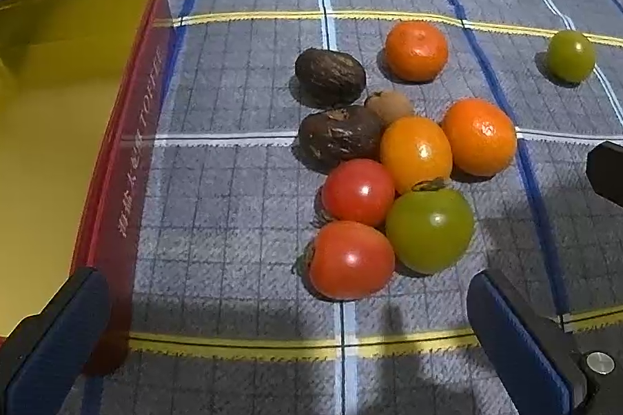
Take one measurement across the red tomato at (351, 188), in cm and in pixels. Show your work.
Real span ≈ 3.0 cm
Endpoints: (324, 183), (394, 197)
Apparent span = √((394 - 324)² + (197 - 183)²) = 71 px
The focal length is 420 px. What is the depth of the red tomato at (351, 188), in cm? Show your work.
Distance from the camera = focal length × real span / apparent span = 420 × 3.0 / 71 = 17.7 cm
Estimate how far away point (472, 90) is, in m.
0.239
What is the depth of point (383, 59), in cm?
26.0
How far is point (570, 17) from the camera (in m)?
0.297
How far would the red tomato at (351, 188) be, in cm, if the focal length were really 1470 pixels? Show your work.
Distance from the camera = focal length × real span / apparent span = 1470 × 3.0 / 71 = 62.1 cm
